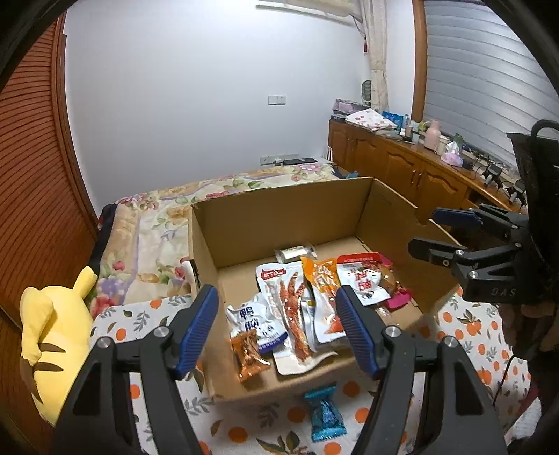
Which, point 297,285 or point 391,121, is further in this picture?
point 391,121

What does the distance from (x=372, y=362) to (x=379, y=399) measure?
0.061 feet

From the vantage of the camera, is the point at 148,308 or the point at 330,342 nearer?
the point at 330,342

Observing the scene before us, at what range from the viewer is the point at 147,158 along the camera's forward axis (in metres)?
1.57

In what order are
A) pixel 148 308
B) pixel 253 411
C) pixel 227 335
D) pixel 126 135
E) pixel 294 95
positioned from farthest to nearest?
pixel 294 95 → pixel 126 135 → pixel 148 308 → pixel 227 335 → pixel 253 411

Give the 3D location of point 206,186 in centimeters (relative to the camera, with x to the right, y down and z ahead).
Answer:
(-41.1, -26.3, 117.3)

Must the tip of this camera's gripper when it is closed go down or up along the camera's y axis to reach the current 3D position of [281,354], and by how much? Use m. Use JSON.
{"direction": "down", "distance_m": 0.105}

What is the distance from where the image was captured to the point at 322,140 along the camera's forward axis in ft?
6.97

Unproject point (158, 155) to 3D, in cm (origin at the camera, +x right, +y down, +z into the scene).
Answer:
(-105.8, -67.9, 160.1)

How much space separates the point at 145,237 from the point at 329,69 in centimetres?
212.8

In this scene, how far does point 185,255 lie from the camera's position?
747 millimetres

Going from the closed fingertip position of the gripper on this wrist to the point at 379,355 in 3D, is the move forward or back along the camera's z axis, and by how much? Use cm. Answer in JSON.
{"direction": "back", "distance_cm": 6.7}

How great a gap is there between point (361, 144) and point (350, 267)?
1.72 metres

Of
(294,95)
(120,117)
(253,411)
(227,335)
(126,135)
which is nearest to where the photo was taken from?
(253,411)

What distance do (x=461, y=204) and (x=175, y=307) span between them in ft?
4.72

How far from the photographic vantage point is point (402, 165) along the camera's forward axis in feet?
4.33

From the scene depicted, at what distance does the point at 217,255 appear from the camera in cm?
31.9

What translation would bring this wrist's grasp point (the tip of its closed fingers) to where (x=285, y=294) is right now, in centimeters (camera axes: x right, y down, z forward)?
(1.0, 4.8, 14.8)

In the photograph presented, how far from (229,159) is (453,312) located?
1989 millimetres

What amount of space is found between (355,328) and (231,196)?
0.773 feet

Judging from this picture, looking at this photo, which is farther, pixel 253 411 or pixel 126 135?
pixel 126 135

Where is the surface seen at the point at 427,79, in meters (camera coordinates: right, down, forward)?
(1.286, -1.310, 1.145)

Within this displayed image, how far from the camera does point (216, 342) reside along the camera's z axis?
164mm

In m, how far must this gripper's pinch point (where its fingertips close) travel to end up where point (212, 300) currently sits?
0.04

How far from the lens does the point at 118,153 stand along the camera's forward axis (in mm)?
1416

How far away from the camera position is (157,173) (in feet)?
5.55

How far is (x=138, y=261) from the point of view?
2.203 feet
